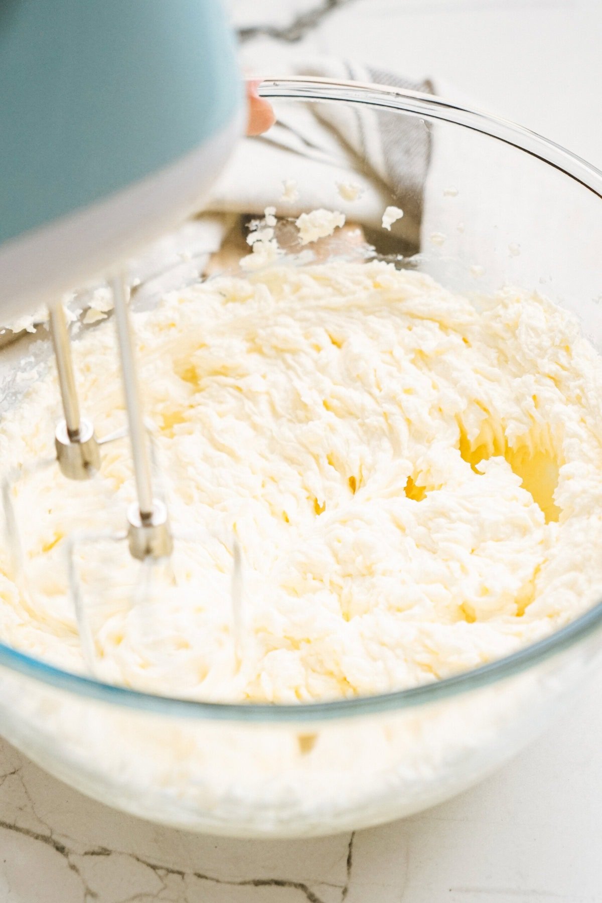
| distance camera to the beater shaft at (146, 507) | 16.6 in |
